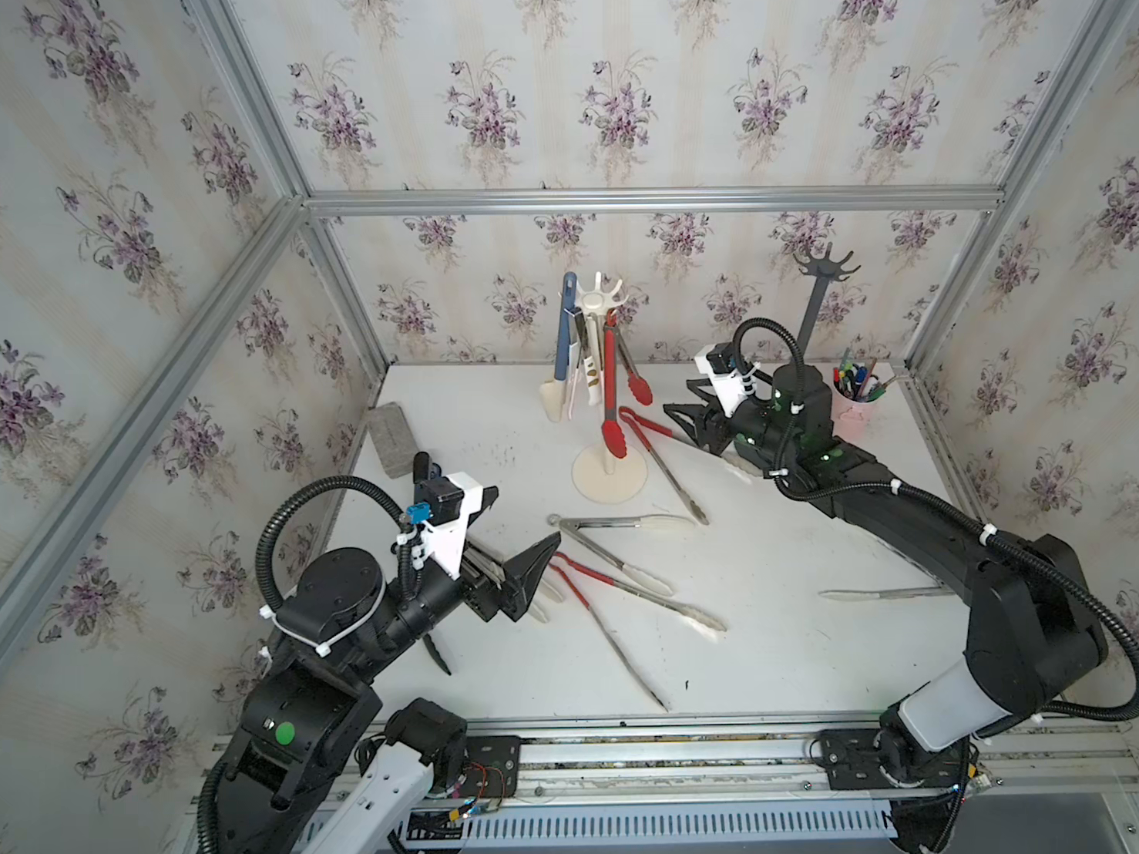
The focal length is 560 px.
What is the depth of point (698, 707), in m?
0.796
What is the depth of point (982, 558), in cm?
48.1
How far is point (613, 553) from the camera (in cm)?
94.6
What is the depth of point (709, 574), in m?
0.922
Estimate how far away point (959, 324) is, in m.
1.152
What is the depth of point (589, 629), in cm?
87.4
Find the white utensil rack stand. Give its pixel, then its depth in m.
(620, 479), 1.043 m
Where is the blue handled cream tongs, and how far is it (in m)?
(552, 393), 0.867 m
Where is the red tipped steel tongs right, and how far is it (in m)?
(614, 345), 0.764 m
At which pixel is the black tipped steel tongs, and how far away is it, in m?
(430, 643), 0.826 m
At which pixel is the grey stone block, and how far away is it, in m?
(396, 446), 1.051 m
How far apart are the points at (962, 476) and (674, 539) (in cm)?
60.3
